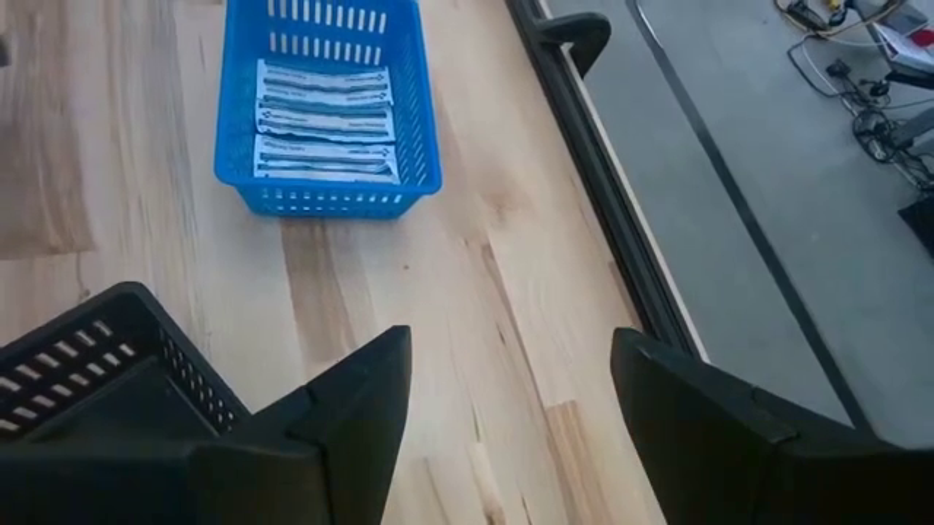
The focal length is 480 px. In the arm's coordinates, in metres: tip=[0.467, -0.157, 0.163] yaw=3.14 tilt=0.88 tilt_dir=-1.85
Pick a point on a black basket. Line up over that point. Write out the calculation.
Black basket: pixel (105, 374)
Where the gripper would land: (389, 437)
Error right in the picture ≈ -0.137 m
Error up in the picture ≈ 0.021 m
Picture right, in the arm's axes = (cos(yaw), sin(yaw)) = (cos(3.14), sin(3.14)) = (-1.000, 0.002)
Picture up, in the arm's axes = (-sin(yaw), cos(yaw)) = (-0.002, -1.000)
Move = error right · picture right + error up · picture up = -0.137 · (-1.000, 0.002) + 0.021 · (-0.002, -1.000) = (0.137, -0.021) m
Target = tip + move = (0.467, -0.157) + (0.137, -0.021) = (0.604, -0.178) m
Distance to move = √(0.137² + (-0.021)²) = 0.139 m
Lined up already (within 0.02 m)? 0.139 ≥ 0.02, so no
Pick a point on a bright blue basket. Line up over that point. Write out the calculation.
Bright blue basket: pixel (339, 35)
Where the gripper would land: (389, 437)
Error right in the picture ≈ -0.061 m
Error up in the picture ≈ 0.254 m
Picture right, in the arm's axes = (cos(yaw), sin(yaw)) = (cos(3.14), sin(3.14)) = (-1.000, 0.002)
Picture up, in the arm's axes = (-sin(yaw), cos(yaw)) = (-0.002, -1.000)
Move = error right · picture right + error up · picture up = -0.061 · (-1.000, 0.002) + 0.254 · (-0.002, -1.000) = (0.060, -0.254) m
Target = tip + move = (0.467, -0.157) + (0.060, -0.254) = (0.527, -0.411) m
Distance to move = √(0.060² + (-0.254)²) = 0.261 m
Lined up already (within 0.02 m)? 0.261 ≥ 0.02, so no
